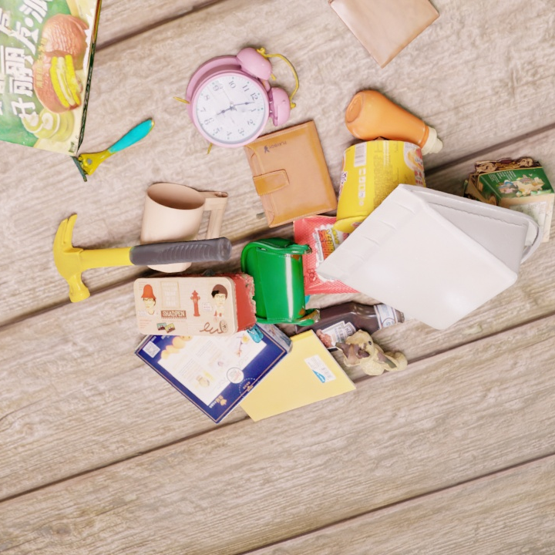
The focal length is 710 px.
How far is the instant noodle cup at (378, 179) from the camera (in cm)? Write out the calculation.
Edge pixels: (350, 145), (350, 233)
Actual span parallel to the image plane ≈ 12.1 cm
Span in pixels = 233 - 145 = 88 px
Distance from the camera = focal length × actual span / span in pixels = 710 × 12.1 / 88 = 97.6 cm
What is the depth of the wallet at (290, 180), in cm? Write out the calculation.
Edge pixels: (279, 130), (304, 217)
Actual span parallel to the image plane ≈ 12.9 cm
Span in pixels = √((304 - 279)² + (217 - 130)²) = 91 px
Distance from the camera = focal length × actual span / span in pixels = 710 × 12.9 / 91 = 100.6 cm
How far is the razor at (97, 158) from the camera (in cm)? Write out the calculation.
Edge pixels: (75, 164), (154, 124)
Actual span parallel to the image plane ≈ 12.2 cm
Span in pixels = √((154 - 75)² + (164 - 124)²) = 89 px
Distance from the camera = focal length × actual span / span in pixels = 710 × 12.2 / 89 = 97.3 cm
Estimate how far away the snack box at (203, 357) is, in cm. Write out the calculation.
Edge pixels: (136, 349), (290, 349)
Actual span parallel to the image plane ≈ 24.4 cm
Span in pixels = 290 - 136 = 154 px
Distance from the camera = focal length × actual span / span in pixels = 710 × 24.4 / 154 = 112.5 cm
